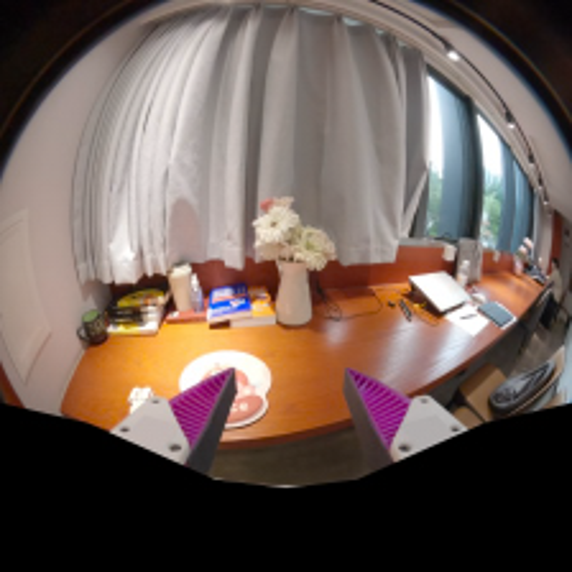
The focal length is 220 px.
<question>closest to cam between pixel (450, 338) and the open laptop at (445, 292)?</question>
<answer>pixel (450, 338)</answer>
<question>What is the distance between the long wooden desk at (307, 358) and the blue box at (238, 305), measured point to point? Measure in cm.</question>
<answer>approx. 28.8 cm</answer>
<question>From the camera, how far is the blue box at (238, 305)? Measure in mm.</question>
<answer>approx. 723 mm</answer>
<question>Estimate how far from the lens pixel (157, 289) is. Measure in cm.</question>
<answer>approx. 72.5 cm</answer>
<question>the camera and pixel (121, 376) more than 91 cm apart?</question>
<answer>no</answer>
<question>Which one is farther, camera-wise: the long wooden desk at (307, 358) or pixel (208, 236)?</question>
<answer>pixel (208, 236)</answer>
